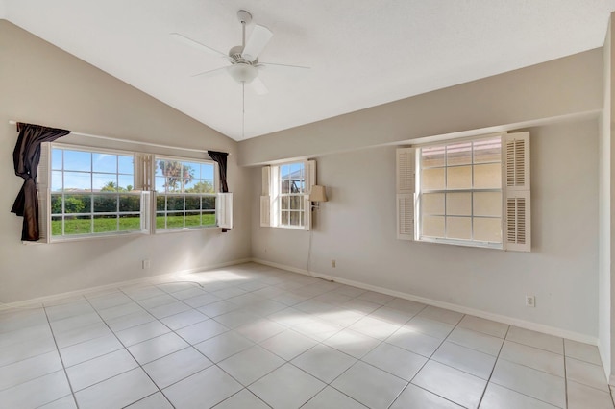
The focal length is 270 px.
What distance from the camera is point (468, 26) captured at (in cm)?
241

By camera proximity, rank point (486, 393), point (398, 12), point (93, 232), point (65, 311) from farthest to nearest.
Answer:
point (93, 232), point (65, 311), point (398, 12), point (486, 393)

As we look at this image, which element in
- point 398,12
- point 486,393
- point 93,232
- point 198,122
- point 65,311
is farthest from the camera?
point 198,122

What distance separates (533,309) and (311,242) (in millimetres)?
3231

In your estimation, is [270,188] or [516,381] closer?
[516,381]

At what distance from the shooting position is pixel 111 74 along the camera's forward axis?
4215mm

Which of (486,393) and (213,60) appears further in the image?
(213,60)

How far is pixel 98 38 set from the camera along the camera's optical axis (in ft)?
11.4

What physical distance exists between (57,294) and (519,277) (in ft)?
19.7

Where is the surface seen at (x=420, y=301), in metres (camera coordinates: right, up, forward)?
(1.56, -1.34, 3.69)

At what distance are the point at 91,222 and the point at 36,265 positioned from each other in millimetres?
830

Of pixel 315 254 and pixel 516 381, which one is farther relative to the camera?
pixel 315 254

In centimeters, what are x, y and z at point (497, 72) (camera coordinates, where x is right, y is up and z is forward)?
(207, 144, 293)

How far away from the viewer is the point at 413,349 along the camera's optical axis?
2.53 m

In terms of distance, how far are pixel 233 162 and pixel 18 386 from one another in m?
4.58

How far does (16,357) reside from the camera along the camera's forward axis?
7.86ft

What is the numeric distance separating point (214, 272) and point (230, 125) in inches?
115

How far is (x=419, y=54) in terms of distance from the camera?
9.29 feet

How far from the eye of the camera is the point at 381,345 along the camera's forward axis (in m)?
2.62

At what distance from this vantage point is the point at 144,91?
4.55m

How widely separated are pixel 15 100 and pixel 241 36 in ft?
10.4

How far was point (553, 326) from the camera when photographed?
2.81 meters

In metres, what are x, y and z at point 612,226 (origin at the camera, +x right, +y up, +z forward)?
(2.39, -0.17, 2.09)
